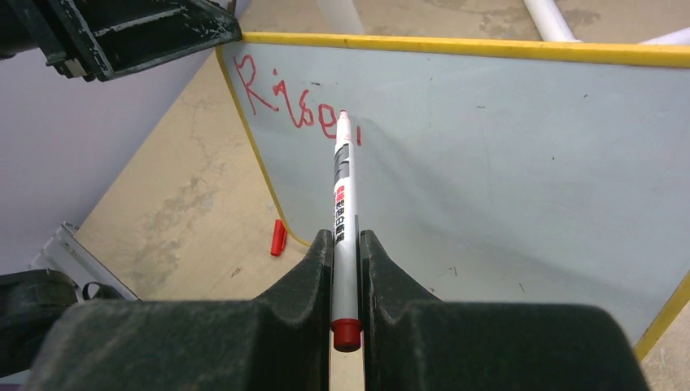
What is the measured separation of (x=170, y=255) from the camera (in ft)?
1.53

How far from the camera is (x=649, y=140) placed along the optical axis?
0.13 metres

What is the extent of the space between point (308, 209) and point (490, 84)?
198mm

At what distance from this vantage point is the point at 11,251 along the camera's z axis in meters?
0.54

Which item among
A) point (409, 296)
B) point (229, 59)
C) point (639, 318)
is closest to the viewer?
point (409, 296)

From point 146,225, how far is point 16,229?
8.49 inches

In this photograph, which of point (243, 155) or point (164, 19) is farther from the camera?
point (243, 155)

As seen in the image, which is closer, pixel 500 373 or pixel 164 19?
pixel 500 373

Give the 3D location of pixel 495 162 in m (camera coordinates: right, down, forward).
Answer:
(0.072, -0.019, 0.178)

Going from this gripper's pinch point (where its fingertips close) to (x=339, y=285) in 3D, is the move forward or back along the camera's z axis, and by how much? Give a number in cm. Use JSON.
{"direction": "back", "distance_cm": 3.3}

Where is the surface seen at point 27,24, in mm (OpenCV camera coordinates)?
(-165, -89, 178)

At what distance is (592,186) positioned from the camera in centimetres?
15.7

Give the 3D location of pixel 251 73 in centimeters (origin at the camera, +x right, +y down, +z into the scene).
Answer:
(-7.1, -9.0, 24.9)

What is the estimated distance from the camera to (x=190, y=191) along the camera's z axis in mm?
507

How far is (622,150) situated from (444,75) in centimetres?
8.0

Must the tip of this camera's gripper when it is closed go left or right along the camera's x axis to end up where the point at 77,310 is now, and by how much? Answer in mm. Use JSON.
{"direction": "left", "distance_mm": 25}

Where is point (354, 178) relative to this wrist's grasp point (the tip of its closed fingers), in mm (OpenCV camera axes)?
(3, -36, 12)

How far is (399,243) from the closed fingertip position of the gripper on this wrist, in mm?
128

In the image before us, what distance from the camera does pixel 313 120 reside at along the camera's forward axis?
239 millimetres

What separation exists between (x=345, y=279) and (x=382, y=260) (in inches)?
0.55

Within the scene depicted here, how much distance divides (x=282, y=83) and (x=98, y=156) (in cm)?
50.9

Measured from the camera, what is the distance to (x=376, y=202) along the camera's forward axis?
0.25 metres

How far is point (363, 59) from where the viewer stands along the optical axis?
0.19 metres

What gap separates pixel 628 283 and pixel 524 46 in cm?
13.2

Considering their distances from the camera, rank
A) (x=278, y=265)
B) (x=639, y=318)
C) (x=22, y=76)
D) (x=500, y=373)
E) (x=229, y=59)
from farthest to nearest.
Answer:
1. (x=22, y=76)
2. (x=278, y=265)
3. (x=229, y=59)
4. (x=639, y=318)
5. (x=500, y=373)

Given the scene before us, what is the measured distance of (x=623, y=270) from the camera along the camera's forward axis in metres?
0.17
